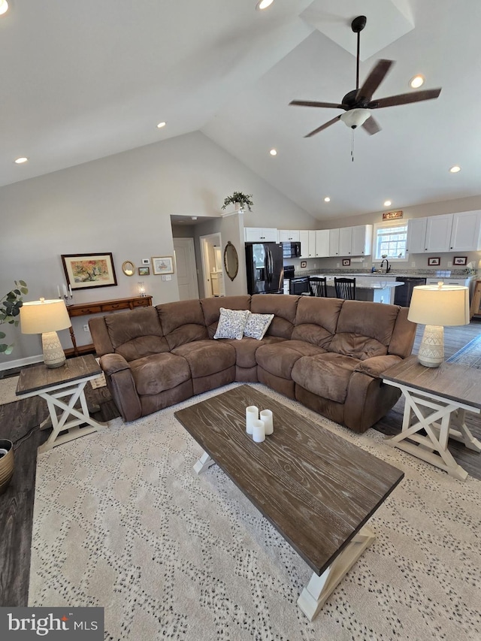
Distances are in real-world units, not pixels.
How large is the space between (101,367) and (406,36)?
4.66 metres

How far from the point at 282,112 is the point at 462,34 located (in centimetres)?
232

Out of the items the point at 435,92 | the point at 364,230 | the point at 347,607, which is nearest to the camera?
the point at 347,607

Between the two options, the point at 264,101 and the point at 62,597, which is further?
the point at 264,101

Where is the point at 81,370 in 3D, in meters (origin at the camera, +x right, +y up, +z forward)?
(-1.43, -0.45, 2.41)

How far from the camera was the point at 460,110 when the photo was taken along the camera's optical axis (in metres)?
3.53

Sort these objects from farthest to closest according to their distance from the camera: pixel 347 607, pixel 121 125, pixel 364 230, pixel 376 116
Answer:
pixel 364 230, pixel 376 116, pixel 121 125, pixel 347 607

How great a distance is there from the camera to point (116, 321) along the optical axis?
3.05 meters

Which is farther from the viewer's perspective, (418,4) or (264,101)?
(264,101)

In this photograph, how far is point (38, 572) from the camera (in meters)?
1.36

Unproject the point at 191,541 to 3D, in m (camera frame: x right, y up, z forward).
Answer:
(-0.27, -1.21, 1.47)

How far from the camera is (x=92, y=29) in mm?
1523

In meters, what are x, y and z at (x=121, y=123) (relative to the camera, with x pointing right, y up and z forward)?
(-1.41, 2.33, 3.16)

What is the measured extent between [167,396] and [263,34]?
3721 millimetres

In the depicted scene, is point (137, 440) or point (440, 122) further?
point (440, 122)

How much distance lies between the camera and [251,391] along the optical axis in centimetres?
216

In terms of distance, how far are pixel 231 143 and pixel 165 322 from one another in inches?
174

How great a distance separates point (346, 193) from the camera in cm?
617

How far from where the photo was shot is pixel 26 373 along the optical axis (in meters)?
2.43

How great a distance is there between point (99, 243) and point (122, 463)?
12.6 feet

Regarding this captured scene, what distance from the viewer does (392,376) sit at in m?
1.96

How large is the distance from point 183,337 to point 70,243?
2.71 metres

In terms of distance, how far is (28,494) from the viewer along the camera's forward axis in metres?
1.84
